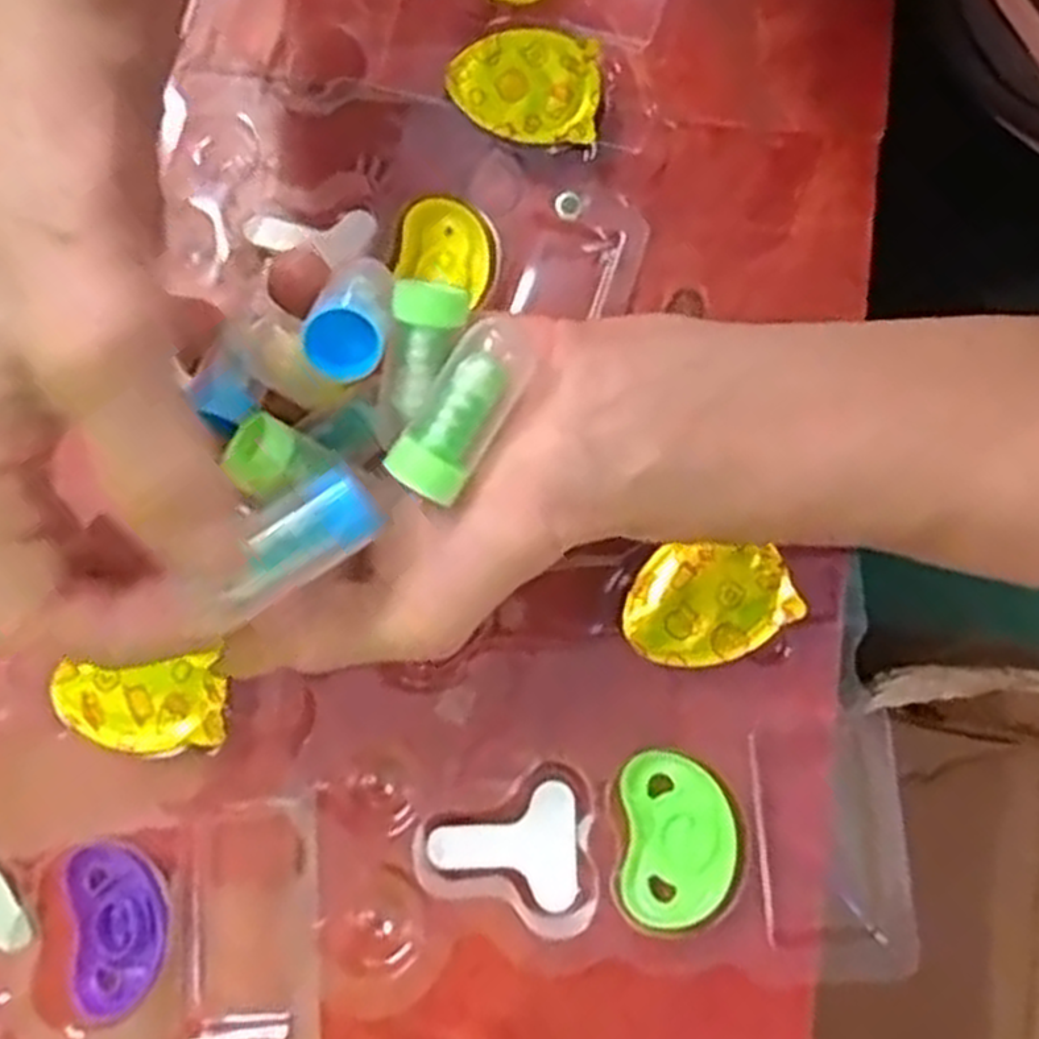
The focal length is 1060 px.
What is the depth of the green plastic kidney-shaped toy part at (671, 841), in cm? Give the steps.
Opposite edges: (676, 751), (676, 934)
Real size: about 5.3 cm
Size in pixels = 934 - 751 = 183 px
Distance = focal length * real size / size in pixels = 1060 * 5.3 / 183 = 30.7 cm
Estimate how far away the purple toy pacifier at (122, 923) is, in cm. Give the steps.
Opposite edges: (107, 842), (117, 1022)
Real size: about 5.3 cm
Size in pixels = sqrt((117 - 107)^2 + (1022 - 842)^2) = 180 px
Distance = focal length * real size / size in pixels = 1060 * 5.3 / 180 = 31.2 cm
